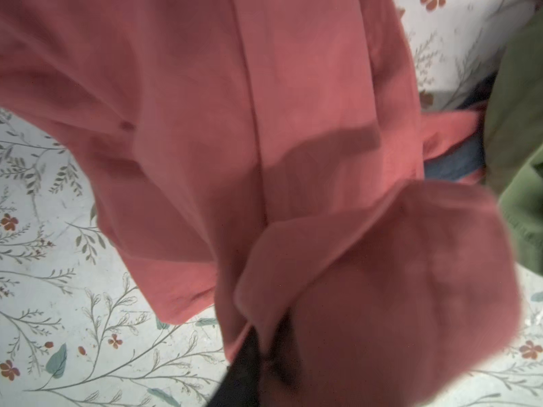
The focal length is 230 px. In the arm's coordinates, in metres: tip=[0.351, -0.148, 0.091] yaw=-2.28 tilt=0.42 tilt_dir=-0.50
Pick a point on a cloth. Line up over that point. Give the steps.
Cloth: at (530, 111)
Where the gripper would land: (304, 269)
Error right in the picture: about 0.107 m
Error up in the picture: about 0.089 m
Picture right, in the arm's axes = (cos(yaw), sin(yaw)) = (cos(-2.28), sin(-2.28)) = (-0.651, -0.759)
Picture up, in the arm's axes = (-sin(yaw), cos(yaw)) = (0.759, -0.651)
Move = error right * picture right + error up * picture up = 0.107 * (-0.651, -0.759) + 0.089 * (0.759, -0.651) = (-0.002, -0.139) m
Target = tip + move = (0.351, -0.148) + (-0.002, -0.139) = (0.349, -0.287) m
Length of the move = sqrt((-0.002)^2 + (-0.139)^2) = 0.139 m
Lined up already (within 0.02 m)? 0.139 >= 0.02, so no
